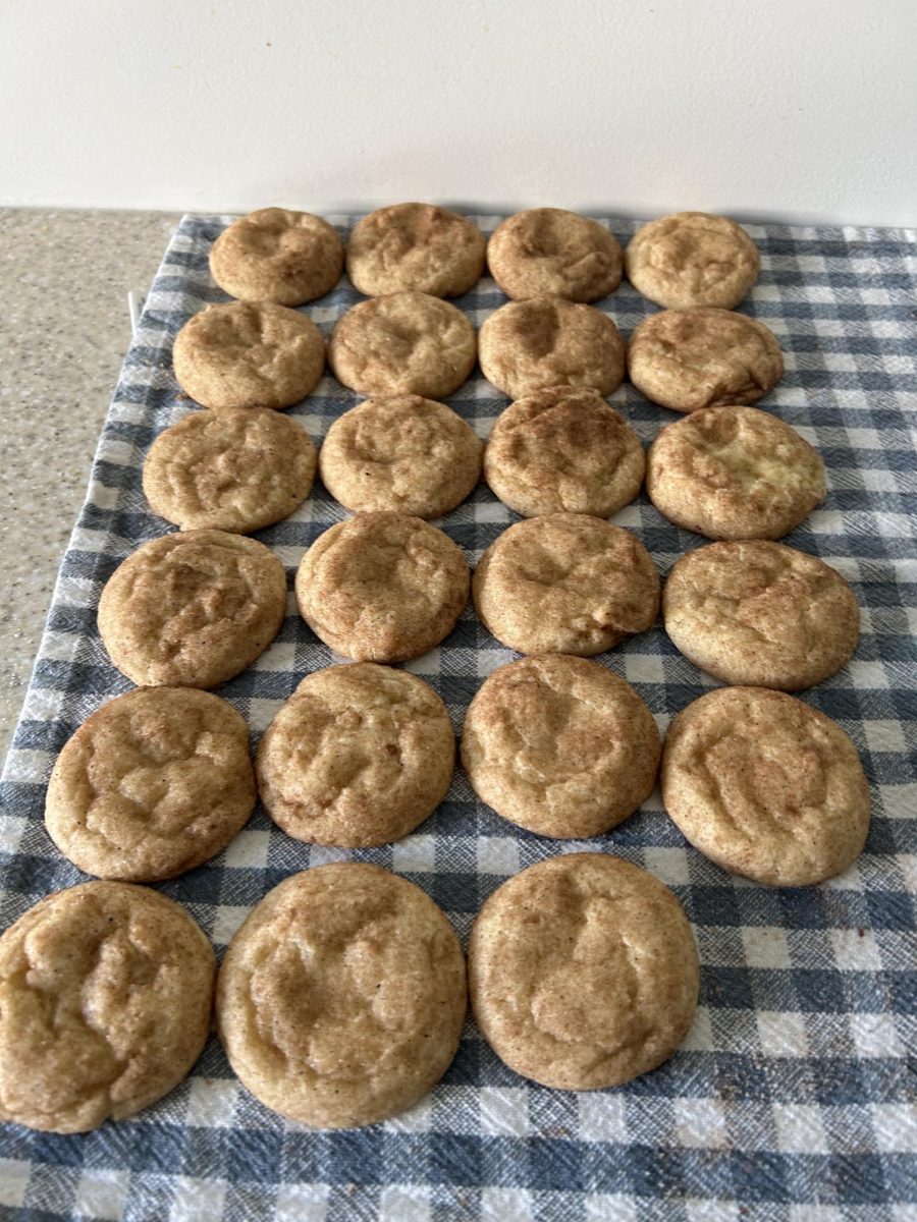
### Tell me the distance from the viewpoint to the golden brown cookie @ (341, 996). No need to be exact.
Relative to the camera, the golden brown cookie @ (341, 996) sits at a depth of 42 centimeters.

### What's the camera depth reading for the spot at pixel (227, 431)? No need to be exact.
From the viewpoint of this photo, the spot at pixel (227, 431) is 54 centimeters away.

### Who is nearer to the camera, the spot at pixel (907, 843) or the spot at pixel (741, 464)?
Of the two, the spot at pixel (907, 843) and the spot at pixel (741, 464), the one nearest the camera is the spot at pixel (907, 843).

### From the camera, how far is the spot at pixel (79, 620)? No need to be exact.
The spot at pixel (79, 620) has a depth from the camera of 50 centimeters.

